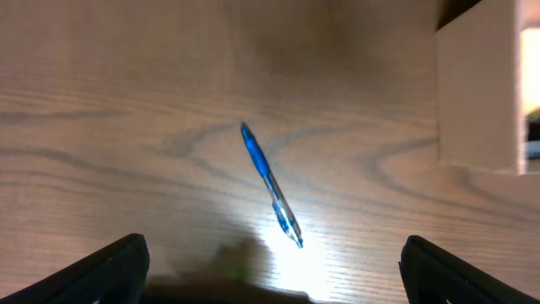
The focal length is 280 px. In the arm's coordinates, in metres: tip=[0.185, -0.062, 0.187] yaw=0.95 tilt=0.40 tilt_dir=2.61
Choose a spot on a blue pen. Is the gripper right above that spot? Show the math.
Blue pen: pixel (285, 216)
Going straight down, the gripper lands at: (277, 173)
Error right in the image ~ 0.009 m
Error up in the image ~ -0.045 m
Image right, in the arm's axes = (cos(yaw), sin(yaw)) = (cos(0.95), sin(0.95)) = (0.582, 0.813)
Image up, in the arm's axes = (-sin(yaw), cos(yaw)) = (-0.813, 0.582)
Move = error right * image right + error up * image up = 0.009 * (0.582, 0.813) + (-0.045) * (-0.813, 0.582) = (0.042, -0.019) m
Goal = tip + move = (0.185, -0.062) + (0.042, -0.019) = (0.227, -0.081) m
Length of the move = sqrt(0.042**2 + (-0.019)**2) = 0.046 m
Lined up (within 0.02 m)? 0.046 >= 0.02, so no
